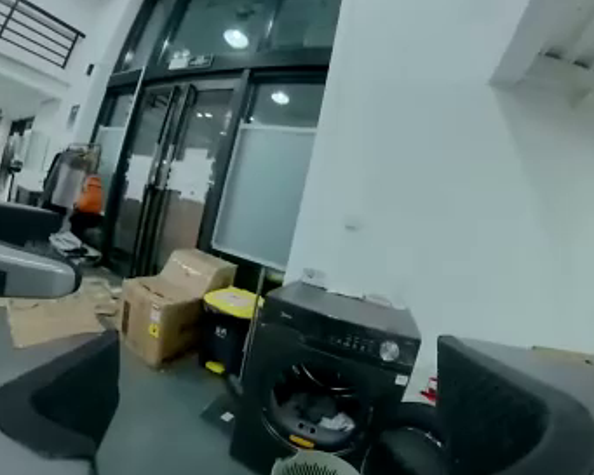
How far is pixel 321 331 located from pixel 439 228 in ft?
3.575

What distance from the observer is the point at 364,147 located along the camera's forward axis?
170.8 cm

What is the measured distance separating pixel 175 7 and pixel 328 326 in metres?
4.297

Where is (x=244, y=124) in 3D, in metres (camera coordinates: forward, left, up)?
(2.381, 0.501, 1.102)

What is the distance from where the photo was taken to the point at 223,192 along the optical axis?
2.412m

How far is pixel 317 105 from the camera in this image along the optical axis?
2.202m

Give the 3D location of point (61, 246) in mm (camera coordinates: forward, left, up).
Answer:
(2586, 2934, -170)

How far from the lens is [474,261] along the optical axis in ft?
4.901

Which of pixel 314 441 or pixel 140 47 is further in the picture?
pixel 140 47

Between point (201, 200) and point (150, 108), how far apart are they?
155.3 centimetres

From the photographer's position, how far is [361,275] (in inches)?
67.52

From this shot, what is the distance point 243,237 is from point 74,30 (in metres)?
4.890

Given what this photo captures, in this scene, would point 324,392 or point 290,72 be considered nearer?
point 324,392

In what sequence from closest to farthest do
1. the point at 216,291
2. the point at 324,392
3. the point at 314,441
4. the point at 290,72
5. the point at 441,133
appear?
the point at 314,441 < the point at 324,392 < the point at 441,133 < the point at 216,291 < the point at 290,72

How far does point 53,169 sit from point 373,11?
4.082 metres

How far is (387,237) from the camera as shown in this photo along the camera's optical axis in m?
1.663

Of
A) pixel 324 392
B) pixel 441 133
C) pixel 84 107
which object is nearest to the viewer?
pixel 324 392

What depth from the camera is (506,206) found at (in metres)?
1.433

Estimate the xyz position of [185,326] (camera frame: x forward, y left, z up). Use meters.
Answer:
(1.688, 0.757, -0.625)

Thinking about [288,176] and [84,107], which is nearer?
[288,176]

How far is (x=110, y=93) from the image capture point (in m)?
3.104

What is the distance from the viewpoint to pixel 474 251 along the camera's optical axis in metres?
1.495

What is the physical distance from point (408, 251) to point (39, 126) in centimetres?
623.0
